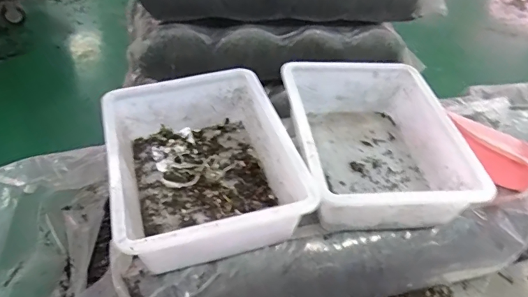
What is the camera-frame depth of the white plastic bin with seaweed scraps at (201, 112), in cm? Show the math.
Opposite edges: (111, 227), (318, 191)
Physical size parallel to the image plane ≈ 35.5 cm
Size in the image = √((318 − 111)² + (227 − 191)²) = 210 px
Focal length ≈ 440 px
Depth = focal length × physical size / size in the image = 440 × 35.5 / 210 = 74.4 cm
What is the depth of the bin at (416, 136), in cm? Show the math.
Opposite edges: (282, 67), (495, 196)
Physical size parallel to the image plane ≈ 45.8 cm
Size in the image = √((495 − 282)² + (196 − 67)²) = 249 px
Depth = focal length × physical size / size in the image = 440 × 45.8 / 249 = 80.9 cm
